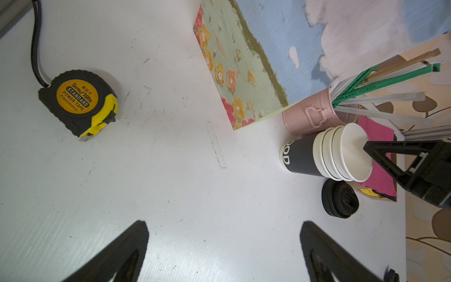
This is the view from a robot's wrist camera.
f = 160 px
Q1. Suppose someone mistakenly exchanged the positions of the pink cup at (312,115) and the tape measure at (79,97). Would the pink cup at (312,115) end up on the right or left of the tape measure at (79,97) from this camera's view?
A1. left

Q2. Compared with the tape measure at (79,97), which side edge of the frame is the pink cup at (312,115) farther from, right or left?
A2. left

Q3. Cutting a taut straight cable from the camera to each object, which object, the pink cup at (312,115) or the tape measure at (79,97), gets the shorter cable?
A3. the tape measure

